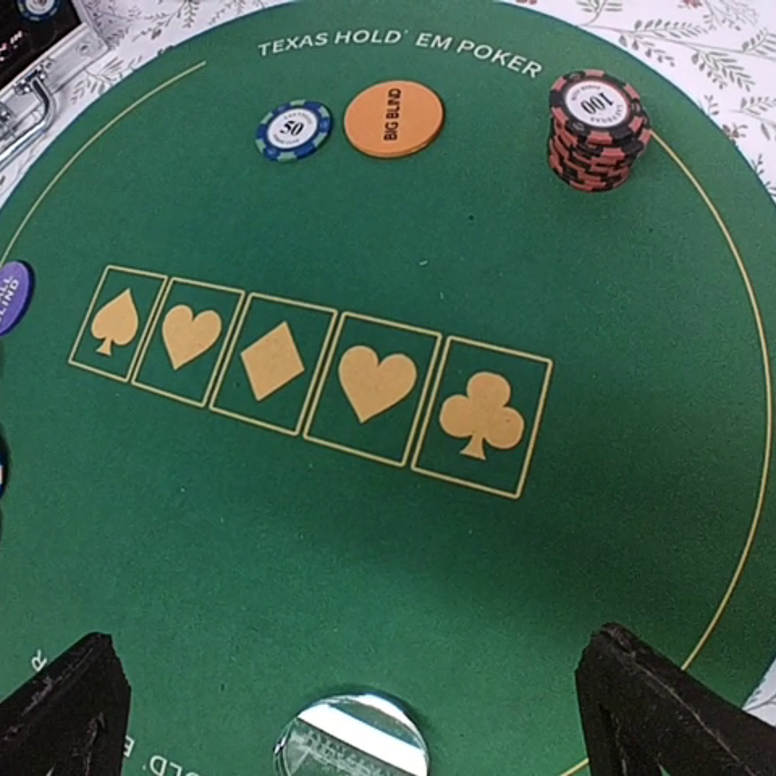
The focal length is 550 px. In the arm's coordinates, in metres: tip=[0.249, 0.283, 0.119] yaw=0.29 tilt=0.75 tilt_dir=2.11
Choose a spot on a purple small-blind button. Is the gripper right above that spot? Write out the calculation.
Purple small-blind button: pixel (4, 296)
Going straight down, the gripper lands at: (420, 601)
Gap right in the picture ≈ -0.231 m
Gap up in the picture ≈ 0.158 m
Picture right, in the arm's axes = (cos(yaw), sin(yaw)) = (cos(0.29), sin(0.29)) = (0.958, 0.286)
Picture up, in the arm's axes = (-sin(yaw), cos(yaw)) = (-0.286, 0.958)
Move = gap right · picture right + gap up · picture up = -0.231 · (0.958, 0.286) + 0.158 · (-0.286, 0.958) = (-0.266, 0.085) m
New position = tip + move = (0.249, 0.283) + (-0.266, 0.085) = (-0.017, 0.368) m
Length of the move = √((-0.266)² + 0.085²) = 0.279 m
Lined up (within 0.02 m)? 0.279 ≥ 0.02, so no
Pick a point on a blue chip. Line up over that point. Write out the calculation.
Blue chip: pixel (291, 130)
Going straight down, the gripper lands at: (420, 601)
Gap right in the picture ≈ -0.050 m
Gap up in the picture ≈ 0.221 m
Picture right, in the arm's axes = (cos(yaw), sin(yaw)) = (cos(0.29), sin(0.29)) = (0.958, 0.286)
Picture up, in the arm's axes = (-sin(yaw), cos(yaw)) = (-0.286, 0.958)
Move = gap right · picture right + gap up · picture up = -0.050 · (0.958, 0.286) + 0.221 · (-0.286, 0.958) = (-0.111, 0.197) m
New position = tip + move = (0.249, 0.283) + (-0.111, 0.197) = (0.138, 0.480) m
Length of the move = √((-0.111)² + 0.197²) = 0.226 m
Lined up already (within 0.02 m)? 0.226 ≥ 0.02, so no
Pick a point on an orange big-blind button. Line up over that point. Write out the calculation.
Orange big-blind button: pixel (393, 118)
Going straight down, the gripper lands at: (420, 601)
Gap right in the picture ≈ 0.003 m
Gap up in the picture ≈ 0.216 m
Picture right, in the arm's axes = (cos(yaw), sin(yaw)) = (cos(0.29), sin(0.29)) = (0.958, 0.286)
Picture up, in the arm's axes = (-sin(yaw), cos(yaw)) = (-0.286, 0.958)
Move = gap right · picture right + gap up · picture up = 0.003 · (0.958, 0.286) + 0.216 · (-0.286, 0.958) = (-0.059, 0.208) m
New position = tip + move = (0.249, 0.283) + (-0.059, 0.208) = (0.190, 0.491) m
Length of the move = √((-0.059)² + 0.208²) = 0.216 m
Lined up already (within 0.02 m)? 0.216 ≥ 0.02, so no
